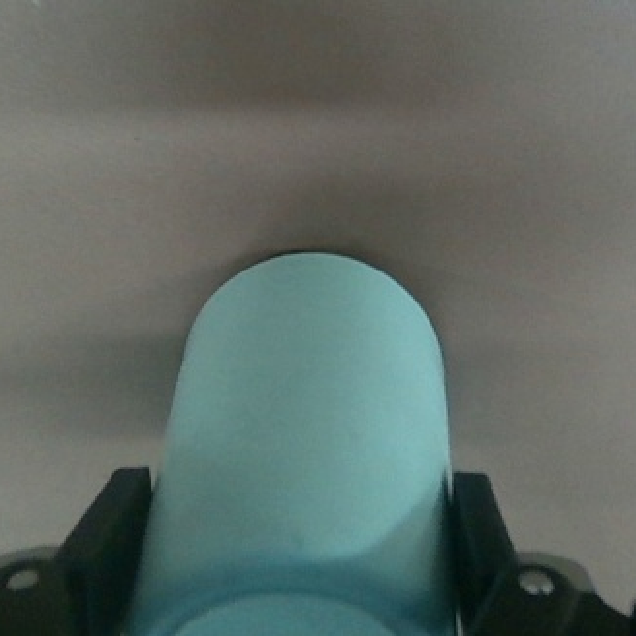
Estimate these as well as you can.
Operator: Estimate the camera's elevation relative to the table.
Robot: about 17.0cm
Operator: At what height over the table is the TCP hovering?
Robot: about 4.1cm
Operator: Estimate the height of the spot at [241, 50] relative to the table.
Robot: about 0.0cm
